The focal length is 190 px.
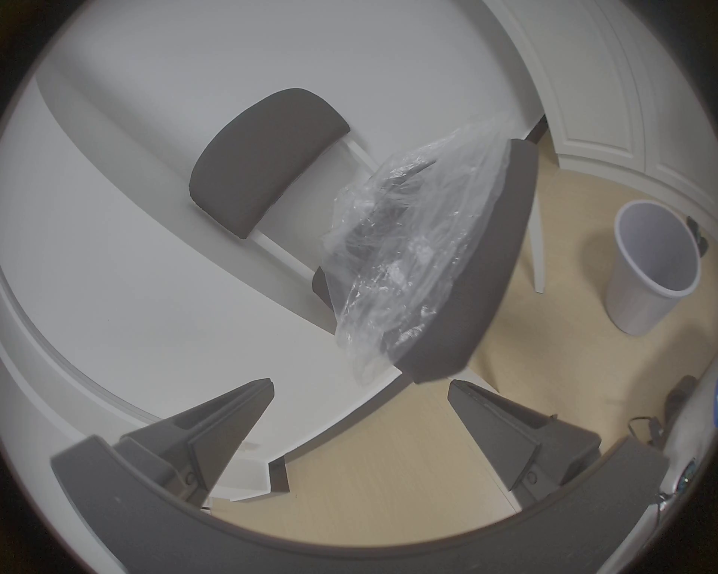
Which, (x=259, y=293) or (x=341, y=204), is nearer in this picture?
(x=259, y=293)

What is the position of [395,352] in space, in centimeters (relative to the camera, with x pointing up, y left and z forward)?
(-5.9, -3.3, 16.8)

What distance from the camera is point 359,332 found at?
0.186 metres

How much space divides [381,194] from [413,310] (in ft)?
0.798

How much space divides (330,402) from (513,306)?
61.2 cm

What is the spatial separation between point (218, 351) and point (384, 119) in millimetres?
735

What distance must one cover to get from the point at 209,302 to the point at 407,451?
2.060ft

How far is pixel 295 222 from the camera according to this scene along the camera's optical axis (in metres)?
0.512

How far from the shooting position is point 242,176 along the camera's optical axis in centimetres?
32.0

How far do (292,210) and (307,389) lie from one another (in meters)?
0.481

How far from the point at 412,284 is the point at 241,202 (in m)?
0.366

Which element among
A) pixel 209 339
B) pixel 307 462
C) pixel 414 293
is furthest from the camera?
pixel 307 462

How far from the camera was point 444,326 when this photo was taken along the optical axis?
153 millimetres

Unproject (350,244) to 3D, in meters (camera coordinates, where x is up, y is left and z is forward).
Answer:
(0.065, 0.014, 0.288)

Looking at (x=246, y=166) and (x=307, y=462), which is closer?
(x=246, y=166)

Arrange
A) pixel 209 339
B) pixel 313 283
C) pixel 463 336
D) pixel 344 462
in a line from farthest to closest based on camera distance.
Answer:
pixel 344 462 → pixel 313 283 → pixel 209 339 → pixel 463 336

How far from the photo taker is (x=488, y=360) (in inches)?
17.96

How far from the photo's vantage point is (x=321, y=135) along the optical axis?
1.215 feet

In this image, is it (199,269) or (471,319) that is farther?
(199,269)

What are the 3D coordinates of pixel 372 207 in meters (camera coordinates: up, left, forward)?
(0.137, -0.022, 0.315)

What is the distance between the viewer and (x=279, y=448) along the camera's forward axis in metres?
0.594

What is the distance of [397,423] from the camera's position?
0.527 m

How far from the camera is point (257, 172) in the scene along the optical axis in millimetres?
332
